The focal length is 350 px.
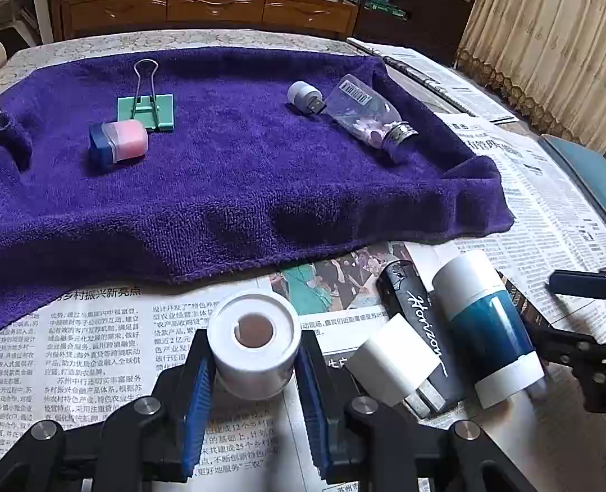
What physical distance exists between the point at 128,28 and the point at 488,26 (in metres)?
2.519

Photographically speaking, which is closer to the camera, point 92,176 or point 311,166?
point 92,176

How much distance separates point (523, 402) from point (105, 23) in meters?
2.172

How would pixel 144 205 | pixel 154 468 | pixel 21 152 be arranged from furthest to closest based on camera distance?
pixel 21 152
pixel 144 205
pixel 154 468

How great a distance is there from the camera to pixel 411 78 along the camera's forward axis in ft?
1.494

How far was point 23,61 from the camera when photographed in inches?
11.62

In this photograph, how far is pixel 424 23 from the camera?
6.895 feet

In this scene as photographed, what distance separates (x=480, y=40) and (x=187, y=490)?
119.31 inches

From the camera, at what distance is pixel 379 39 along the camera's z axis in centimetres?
210.8

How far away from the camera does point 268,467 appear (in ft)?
0.358

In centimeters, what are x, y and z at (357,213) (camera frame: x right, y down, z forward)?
(2.7, -1.6, 17.1)

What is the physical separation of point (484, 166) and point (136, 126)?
24.3cm

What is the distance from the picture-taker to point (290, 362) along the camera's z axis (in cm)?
10.1

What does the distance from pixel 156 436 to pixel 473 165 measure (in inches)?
10.01

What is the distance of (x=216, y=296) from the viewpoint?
15.1 cm

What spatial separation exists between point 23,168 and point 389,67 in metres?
0.488

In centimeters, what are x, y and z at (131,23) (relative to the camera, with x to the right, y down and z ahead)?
(-90.1, -126.5, 145.7)

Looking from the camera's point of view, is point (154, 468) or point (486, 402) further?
point (486, 402)

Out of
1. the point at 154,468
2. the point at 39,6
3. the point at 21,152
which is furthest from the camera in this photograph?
the point at 39,6

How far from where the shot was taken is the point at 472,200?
20.8cm

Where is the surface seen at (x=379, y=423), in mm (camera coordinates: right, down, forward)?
(19, 41, 72)

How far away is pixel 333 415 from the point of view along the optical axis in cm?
7.7

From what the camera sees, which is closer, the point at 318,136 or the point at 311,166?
the point at 311,166
